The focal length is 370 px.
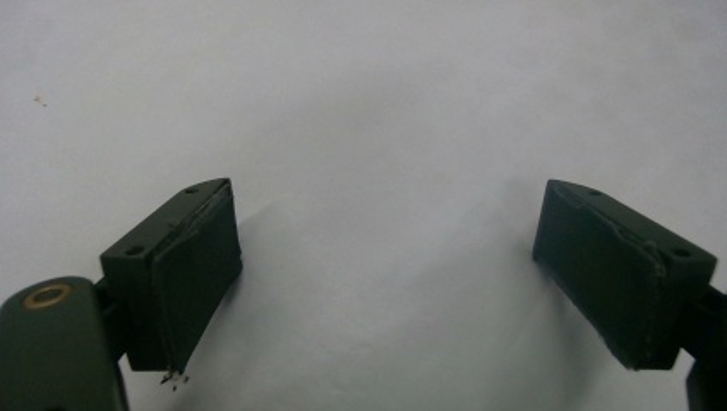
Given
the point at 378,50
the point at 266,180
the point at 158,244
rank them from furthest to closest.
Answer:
1. the point at 378,50
2. the point at 266,180
3. the point at 158,244

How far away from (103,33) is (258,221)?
0.100 meters

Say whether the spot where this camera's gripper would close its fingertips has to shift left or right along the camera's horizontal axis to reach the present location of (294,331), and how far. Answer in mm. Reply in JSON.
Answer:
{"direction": "left", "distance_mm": 28}

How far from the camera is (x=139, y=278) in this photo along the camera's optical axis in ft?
0.200

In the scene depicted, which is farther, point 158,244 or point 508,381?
point 508,381

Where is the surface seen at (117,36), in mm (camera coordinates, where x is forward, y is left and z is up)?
(136, 91, 62)

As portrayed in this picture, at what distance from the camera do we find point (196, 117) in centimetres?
12.2

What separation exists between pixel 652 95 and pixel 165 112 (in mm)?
169

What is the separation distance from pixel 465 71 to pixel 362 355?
10.2cm

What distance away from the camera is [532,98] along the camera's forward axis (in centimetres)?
12.9

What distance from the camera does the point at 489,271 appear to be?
10.3 centimetres

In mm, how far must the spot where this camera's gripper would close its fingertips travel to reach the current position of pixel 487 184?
30

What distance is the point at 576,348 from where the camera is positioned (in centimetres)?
9.5

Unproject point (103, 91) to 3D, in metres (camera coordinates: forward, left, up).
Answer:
(0.125, 0.088, 0.039)

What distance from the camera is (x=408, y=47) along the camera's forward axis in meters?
0.138

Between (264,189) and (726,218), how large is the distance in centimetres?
13.9

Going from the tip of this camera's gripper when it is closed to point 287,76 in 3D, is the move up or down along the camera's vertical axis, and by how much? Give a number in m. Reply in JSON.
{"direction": "up", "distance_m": 0.047}

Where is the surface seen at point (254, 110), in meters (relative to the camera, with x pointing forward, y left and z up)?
(0.124, 0.036, 0.032)

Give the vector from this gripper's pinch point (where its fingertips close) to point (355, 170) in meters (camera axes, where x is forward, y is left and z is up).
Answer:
(0.004, 0.012, 0.013)

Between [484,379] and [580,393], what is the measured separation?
0.024 metres

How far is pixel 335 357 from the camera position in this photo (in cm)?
9.3

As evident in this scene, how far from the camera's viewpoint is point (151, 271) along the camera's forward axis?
0.061m

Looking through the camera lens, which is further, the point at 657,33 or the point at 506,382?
the point at 657,33

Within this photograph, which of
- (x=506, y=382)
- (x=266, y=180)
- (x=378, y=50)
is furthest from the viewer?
(x=378, y=50)

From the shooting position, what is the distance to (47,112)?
0.398ft

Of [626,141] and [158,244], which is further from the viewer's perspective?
[626,141]

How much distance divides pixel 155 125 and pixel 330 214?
6.6cm
